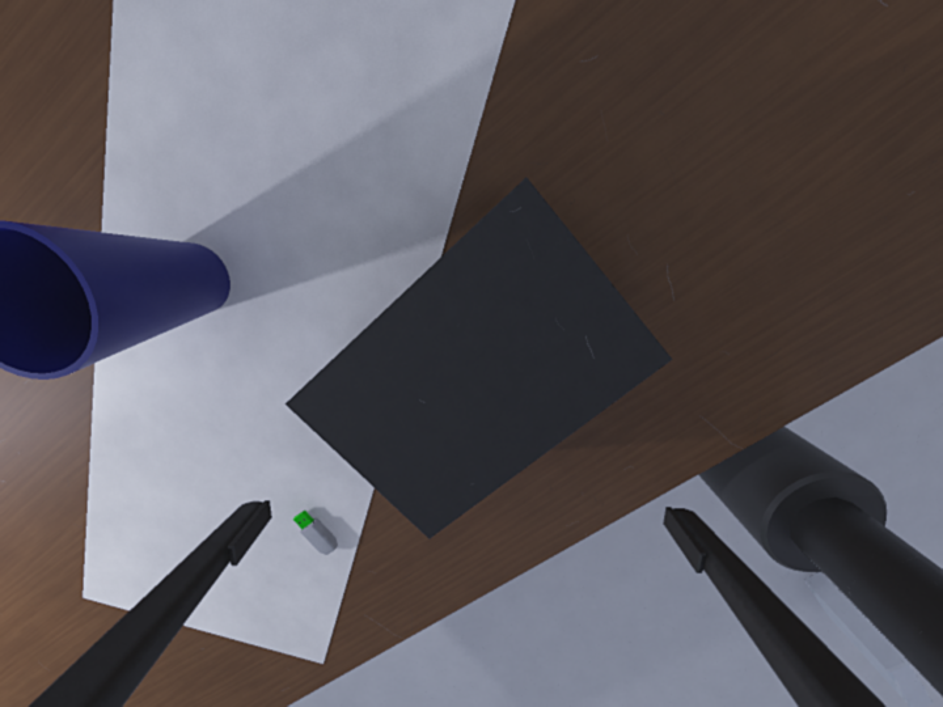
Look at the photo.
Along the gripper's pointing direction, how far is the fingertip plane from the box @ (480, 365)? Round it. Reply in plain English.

10 cm in the pointing direction.

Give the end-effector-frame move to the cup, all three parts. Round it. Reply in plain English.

Should be 17 cm left, 5 cm up and 10 cm forward.

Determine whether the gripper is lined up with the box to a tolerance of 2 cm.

yes

